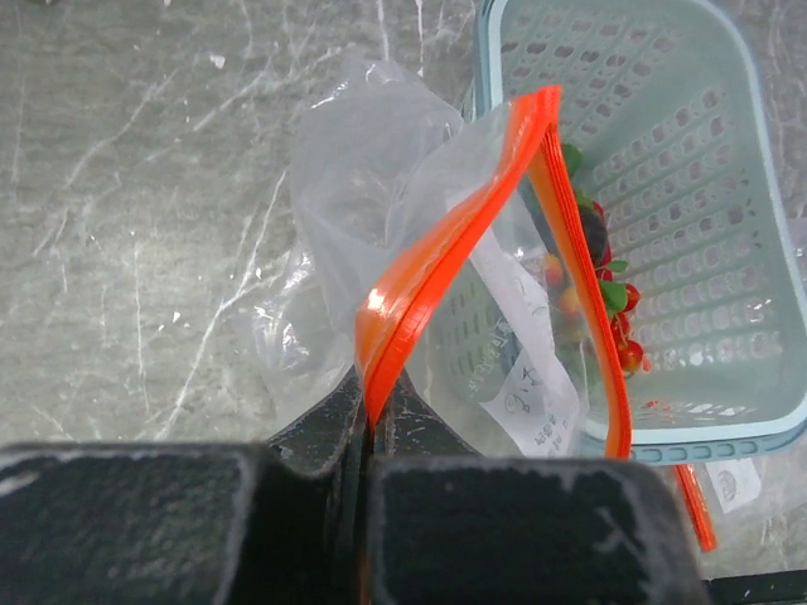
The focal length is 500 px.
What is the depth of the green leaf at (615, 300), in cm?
37.1
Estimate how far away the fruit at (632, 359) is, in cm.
39.4
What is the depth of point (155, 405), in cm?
34.3
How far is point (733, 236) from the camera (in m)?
0.33
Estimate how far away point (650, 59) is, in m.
0.36
